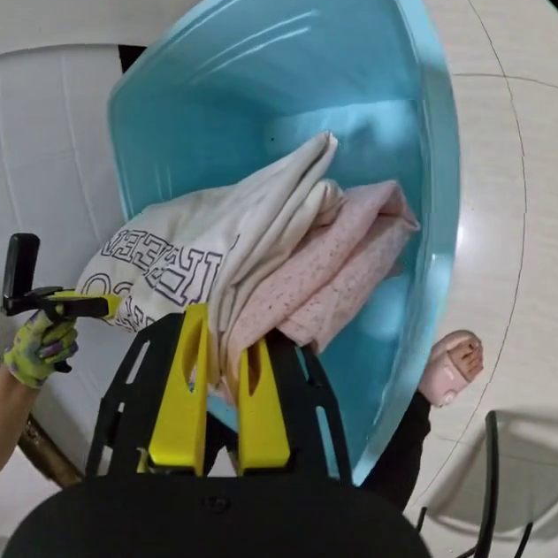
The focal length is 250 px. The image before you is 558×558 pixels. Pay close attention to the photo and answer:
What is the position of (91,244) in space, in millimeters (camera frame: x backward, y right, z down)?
(-409, -373, -80)

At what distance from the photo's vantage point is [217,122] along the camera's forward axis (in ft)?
1.291

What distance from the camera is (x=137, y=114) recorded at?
0.953ft

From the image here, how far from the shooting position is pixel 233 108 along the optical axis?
0.378 m

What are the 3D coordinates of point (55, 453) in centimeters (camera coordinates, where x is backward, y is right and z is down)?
(-30.7, -47.5, 38.2)

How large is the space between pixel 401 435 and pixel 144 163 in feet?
2.084

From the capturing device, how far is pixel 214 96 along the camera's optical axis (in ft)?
1.084

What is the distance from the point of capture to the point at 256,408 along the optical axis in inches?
2.70

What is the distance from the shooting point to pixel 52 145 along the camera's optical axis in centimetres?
31.4

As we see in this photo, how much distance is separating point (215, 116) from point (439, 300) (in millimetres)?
431

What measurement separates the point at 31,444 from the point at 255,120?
0.800 metres

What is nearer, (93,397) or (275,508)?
(275,508)

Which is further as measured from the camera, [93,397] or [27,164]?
[93,397]

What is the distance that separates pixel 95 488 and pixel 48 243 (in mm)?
509

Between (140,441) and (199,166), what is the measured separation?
1.450 feet

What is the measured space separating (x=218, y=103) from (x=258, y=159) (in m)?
0.136

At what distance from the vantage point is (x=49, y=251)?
0.338 metres

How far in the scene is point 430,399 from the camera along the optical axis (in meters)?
0.434

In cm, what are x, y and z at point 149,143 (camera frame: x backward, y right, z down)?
(-32.7, -19.0, -22.0)

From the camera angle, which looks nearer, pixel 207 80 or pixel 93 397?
pixel 207 80

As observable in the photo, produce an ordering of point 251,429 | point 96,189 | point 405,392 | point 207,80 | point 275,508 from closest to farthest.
1. point 275,508
2. point 251,429
3. point 405,392
4. point 207,80
5. point 96,189

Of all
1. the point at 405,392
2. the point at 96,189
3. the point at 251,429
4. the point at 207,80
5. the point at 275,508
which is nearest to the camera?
the point at 275,508

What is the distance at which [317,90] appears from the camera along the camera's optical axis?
0.321 metres
